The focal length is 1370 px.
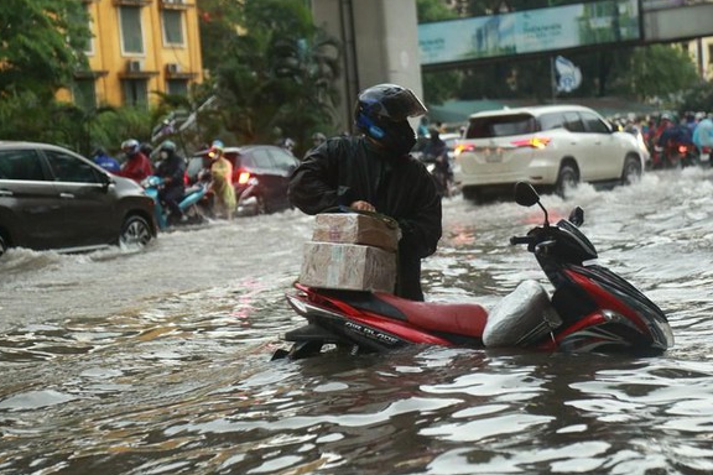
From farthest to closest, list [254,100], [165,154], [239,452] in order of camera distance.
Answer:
1. [254,100]
2. [165,154]
3. [239,452]

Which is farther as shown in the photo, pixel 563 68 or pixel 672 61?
pixel 672 61

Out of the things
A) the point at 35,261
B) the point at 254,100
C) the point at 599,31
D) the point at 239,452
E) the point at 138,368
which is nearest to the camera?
the point at 239,452

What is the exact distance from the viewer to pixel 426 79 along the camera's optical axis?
74669 millimetres

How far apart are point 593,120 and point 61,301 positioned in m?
14.9

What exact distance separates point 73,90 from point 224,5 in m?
22.6

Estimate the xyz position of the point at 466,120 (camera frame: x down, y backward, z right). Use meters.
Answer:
(-4.92, -57.43, 4.61)

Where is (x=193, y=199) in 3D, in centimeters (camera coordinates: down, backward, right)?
(-63, -2290, -273)

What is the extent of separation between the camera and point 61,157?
17353 mm

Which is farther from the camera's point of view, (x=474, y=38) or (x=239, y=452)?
(x=474, y=38)

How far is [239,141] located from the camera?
101ft

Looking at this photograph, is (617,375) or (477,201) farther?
(477,201)

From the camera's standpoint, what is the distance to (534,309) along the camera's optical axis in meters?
6.62

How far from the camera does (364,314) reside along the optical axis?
670 cm

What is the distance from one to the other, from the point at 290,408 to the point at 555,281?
149cm

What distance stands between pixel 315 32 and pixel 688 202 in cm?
1211

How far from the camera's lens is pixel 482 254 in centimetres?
1437

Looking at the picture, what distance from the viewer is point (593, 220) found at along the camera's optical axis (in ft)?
58.7

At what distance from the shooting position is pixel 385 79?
2964 cm

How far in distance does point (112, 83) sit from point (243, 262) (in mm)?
42009

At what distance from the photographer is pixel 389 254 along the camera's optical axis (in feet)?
21.9

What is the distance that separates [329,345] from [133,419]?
1.75m

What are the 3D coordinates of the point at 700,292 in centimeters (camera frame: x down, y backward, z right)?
(40, -992, 250)
